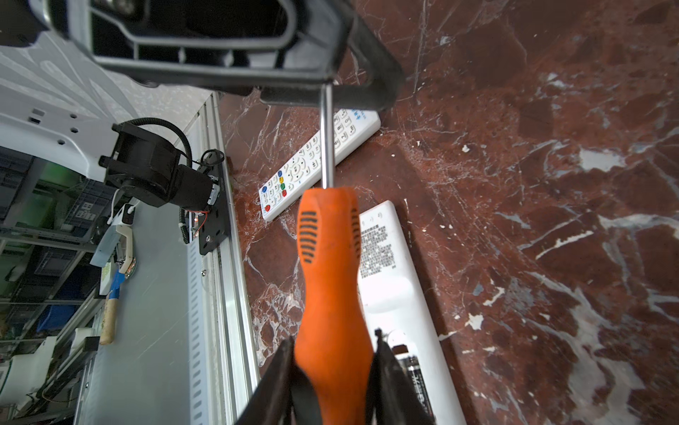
the orange screwdriver at pixel 327,258 depth value:
73 mm
point 365,221 or point 413,376 in front:
point 413,376
estimated 3D distance, point 430,379 to the orange screwdriver at pixel 327,258:
136 mm
point 546,396 depth value:
136 mm
distance camera to point 425,354:
160 mm
